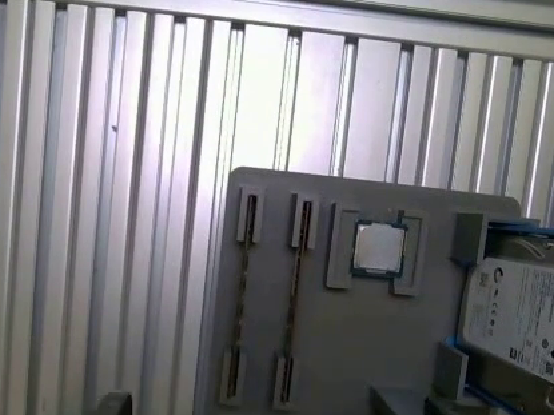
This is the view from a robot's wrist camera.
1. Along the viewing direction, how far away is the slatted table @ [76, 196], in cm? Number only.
35.4
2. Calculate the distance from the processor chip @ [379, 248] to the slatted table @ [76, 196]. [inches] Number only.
8.2
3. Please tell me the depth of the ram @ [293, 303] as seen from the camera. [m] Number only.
0.355
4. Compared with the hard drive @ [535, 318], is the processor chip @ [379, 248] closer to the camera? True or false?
false
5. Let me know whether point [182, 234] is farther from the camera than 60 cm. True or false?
false
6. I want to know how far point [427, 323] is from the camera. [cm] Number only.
37.1
